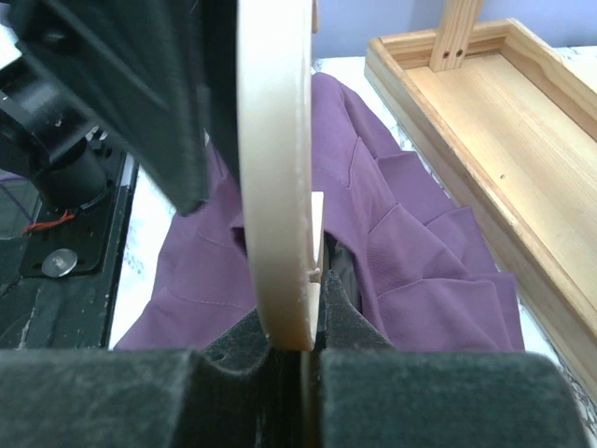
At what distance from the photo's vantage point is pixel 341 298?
0.110 meters

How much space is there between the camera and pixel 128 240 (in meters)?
0.410

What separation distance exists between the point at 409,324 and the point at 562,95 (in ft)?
1.380

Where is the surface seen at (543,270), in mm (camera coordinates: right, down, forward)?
(205, 39, 322)

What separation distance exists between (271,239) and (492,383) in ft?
0.129

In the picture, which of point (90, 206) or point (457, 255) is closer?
point (457, 255)

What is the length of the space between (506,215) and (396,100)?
0.714 ft

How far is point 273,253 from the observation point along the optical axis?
0.065m

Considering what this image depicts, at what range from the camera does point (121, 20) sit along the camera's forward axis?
12.8 cm

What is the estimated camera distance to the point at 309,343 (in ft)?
0.253

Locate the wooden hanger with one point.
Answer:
(276, 168)

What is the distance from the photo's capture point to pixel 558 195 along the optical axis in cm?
42.5

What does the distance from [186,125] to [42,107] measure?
0.260m

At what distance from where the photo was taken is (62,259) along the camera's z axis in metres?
0.386

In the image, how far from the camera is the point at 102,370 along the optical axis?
0.112 ft

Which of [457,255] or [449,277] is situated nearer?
[449,277]

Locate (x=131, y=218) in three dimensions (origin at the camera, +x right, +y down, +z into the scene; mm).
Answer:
(-171, -5, 427)

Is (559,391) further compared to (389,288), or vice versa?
(389,288)
